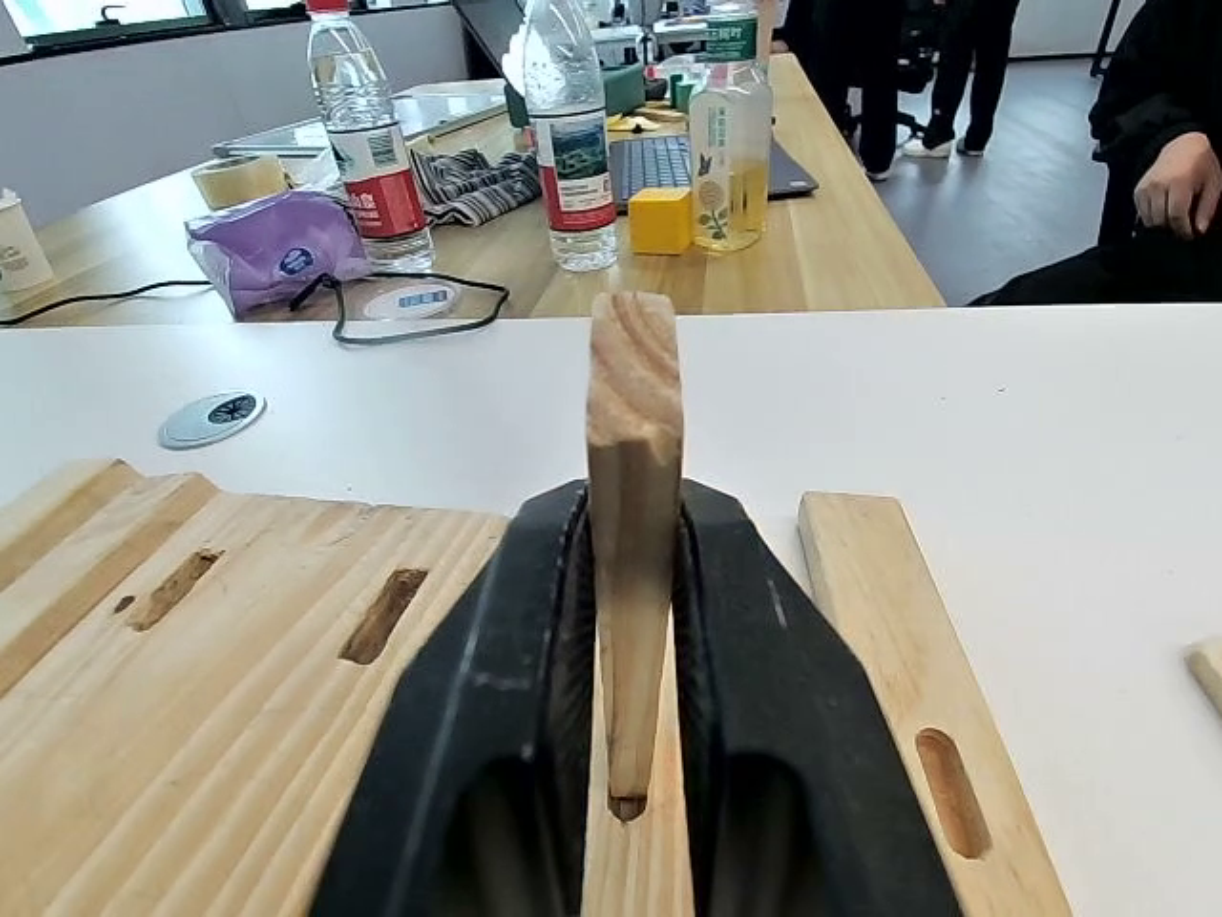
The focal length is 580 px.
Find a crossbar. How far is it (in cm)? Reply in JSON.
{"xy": [631, 430], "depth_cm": 7.3}
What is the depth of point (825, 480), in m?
0.258
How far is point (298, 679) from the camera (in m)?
0.177
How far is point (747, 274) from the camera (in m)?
0.483
